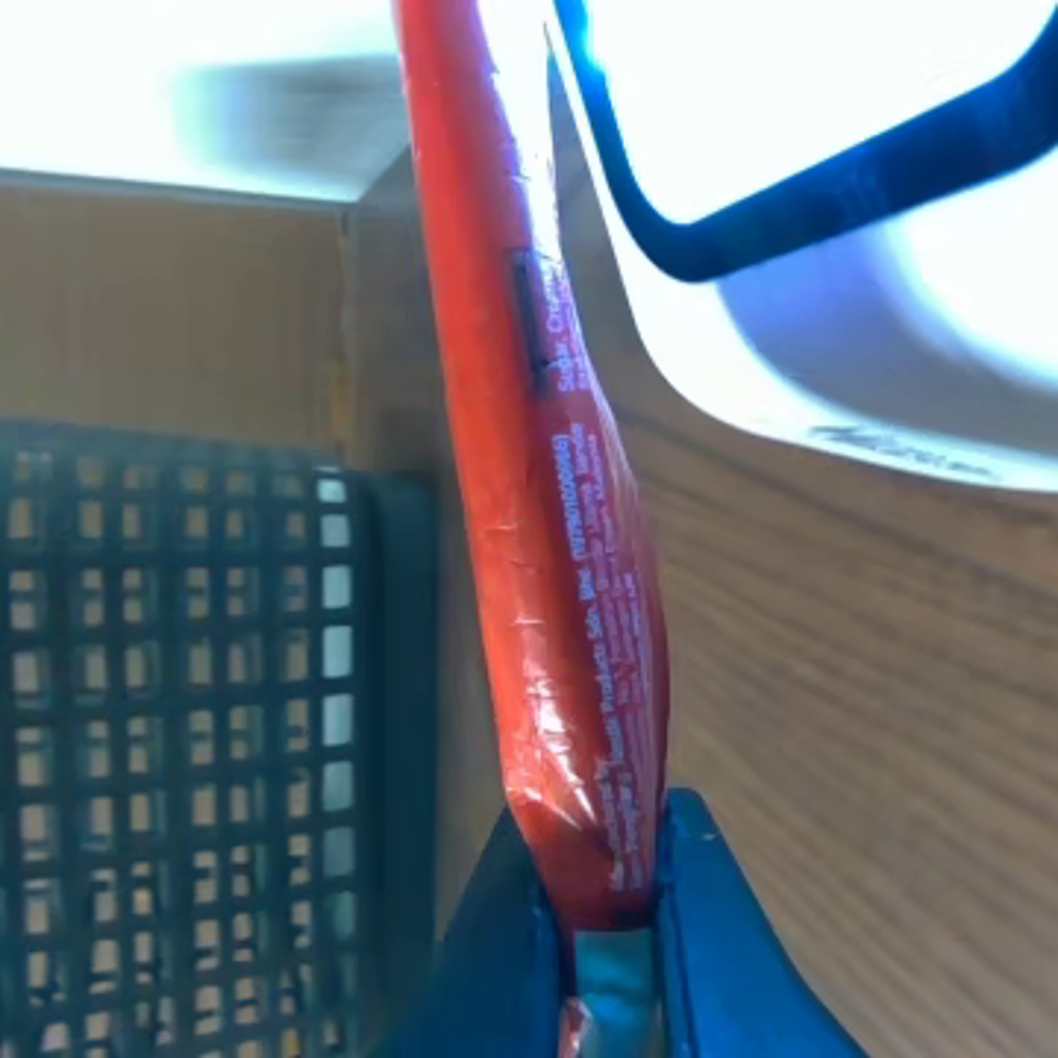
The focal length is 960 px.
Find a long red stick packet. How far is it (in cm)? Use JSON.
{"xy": [551, 498], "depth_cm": 7.6}
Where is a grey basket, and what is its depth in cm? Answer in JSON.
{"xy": [101, 618], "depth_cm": 43.4}
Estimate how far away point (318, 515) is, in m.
0.482
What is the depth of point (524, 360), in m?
0.077
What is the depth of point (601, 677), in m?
0.075
